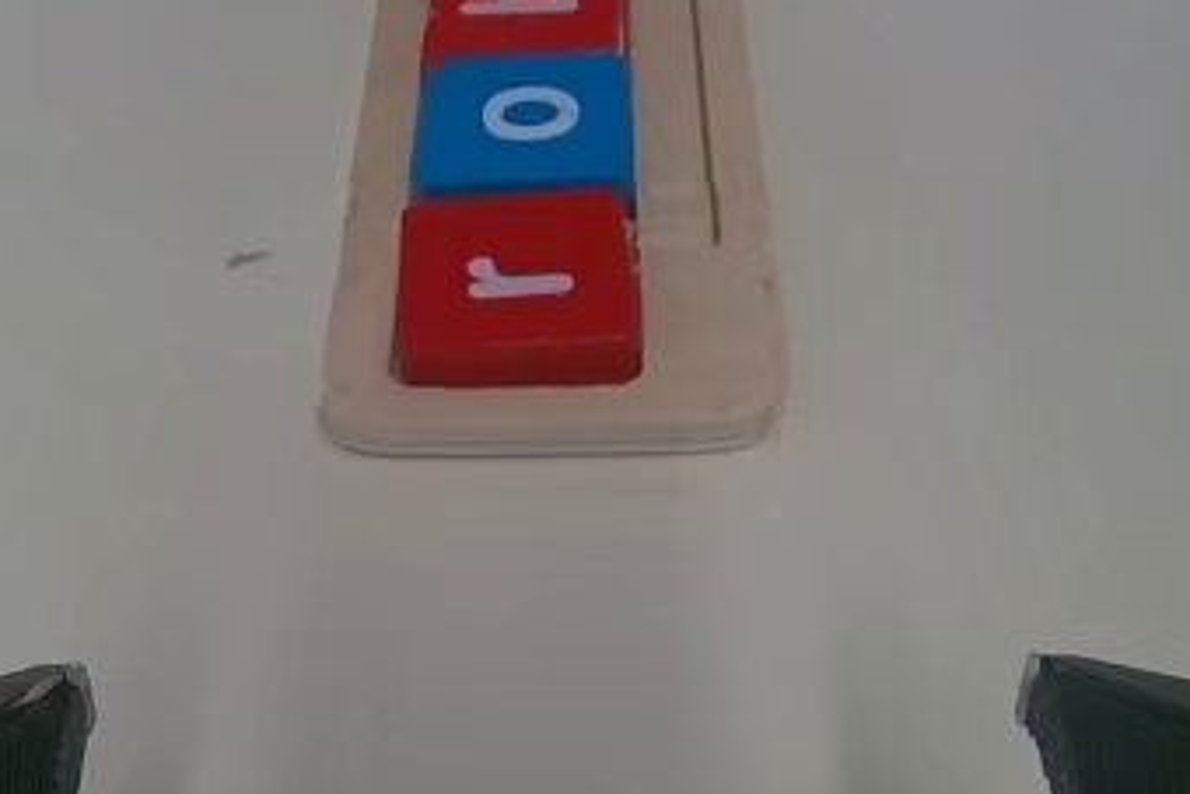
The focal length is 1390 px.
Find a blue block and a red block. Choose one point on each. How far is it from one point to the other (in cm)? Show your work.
Blue block: at (519, 120), depth ≈ 19.4 cm
Red block: at (519, 285), depth ≈ 17.3 cm
Difference across the image ≈ 2.8 cm
Depth difference = 19.4 - 17.3 = 2.1 cm
Straight-line distance = √(difference across the image² + depth difference²) = √(2.8² + 2.1²) = 3.5 cm
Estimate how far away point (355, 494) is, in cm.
17.5
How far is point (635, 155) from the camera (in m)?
0.191
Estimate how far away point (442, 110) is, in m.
0.198
